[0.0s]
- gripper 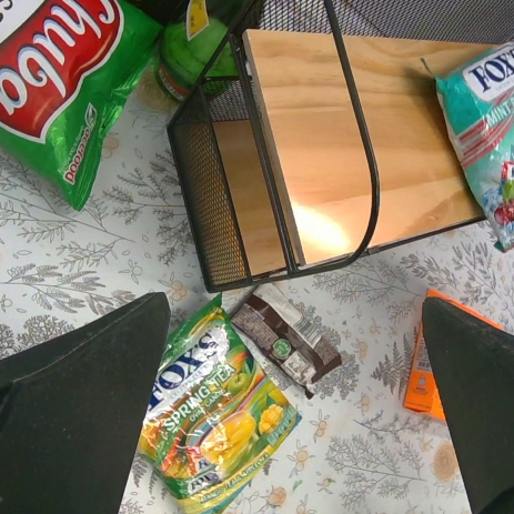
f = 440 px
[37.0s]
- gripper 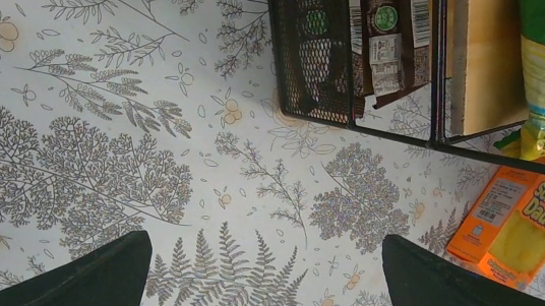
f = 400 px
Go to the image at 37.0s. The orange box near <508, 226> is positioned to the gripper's right.
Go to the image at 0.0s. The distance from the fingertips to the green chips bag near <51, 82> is 25.3cm.
